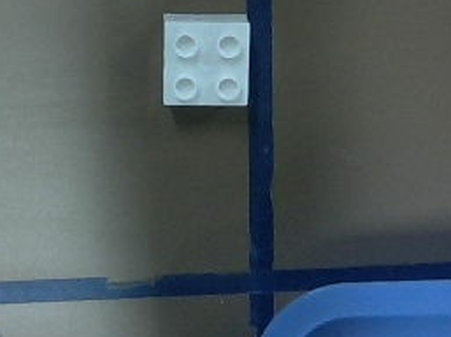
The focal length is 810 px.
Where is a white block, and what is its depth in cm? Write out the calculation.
Position in the image: (204, 46)
Endpoints: (206, 14), (206, 104)
Apparent span = 104 - 14 = 90 px
True span ≈ 3.3 cm
Distance from the camera = focal length * true span / apparent span = 810 * 3.3 / 90 = 29.7 cm
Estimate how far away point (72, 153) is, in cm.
32.6
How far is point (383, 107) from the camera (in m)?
0.326
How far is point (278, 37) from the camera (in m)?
0.320
